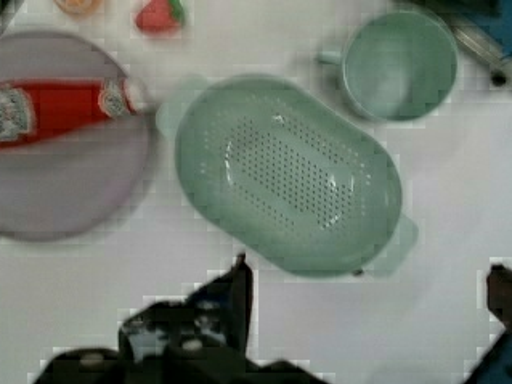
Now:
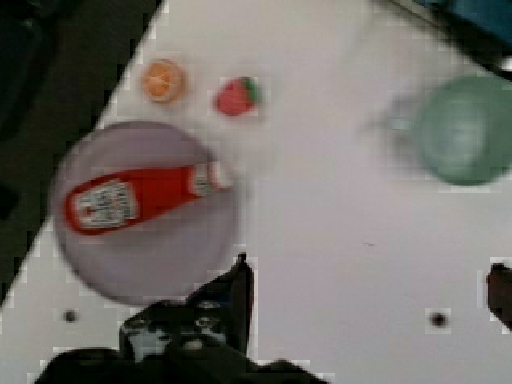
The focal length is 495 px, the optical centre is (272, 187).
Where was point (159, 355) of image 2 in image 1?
on the gripper
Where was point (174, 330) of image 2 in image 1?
on the gripper
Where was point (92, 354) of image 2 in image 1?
on the gripper
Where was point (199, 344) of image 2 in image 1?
on the gripper
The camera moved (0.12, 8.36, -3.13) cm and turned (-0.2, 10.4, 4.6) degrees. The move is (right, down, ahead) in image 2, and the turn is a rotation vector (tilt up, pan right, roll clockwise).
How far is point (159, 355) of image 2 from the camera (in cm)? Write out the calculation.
Match in image 1: it moves with the camera, so can't triangulate
Depth by eye ≈ 10.5 cm
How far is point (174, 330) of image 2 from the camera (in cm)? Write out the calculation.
Match in image 1: it moves with the camera, so can't triangulate
Depth by eye ≈ 10.9 cm
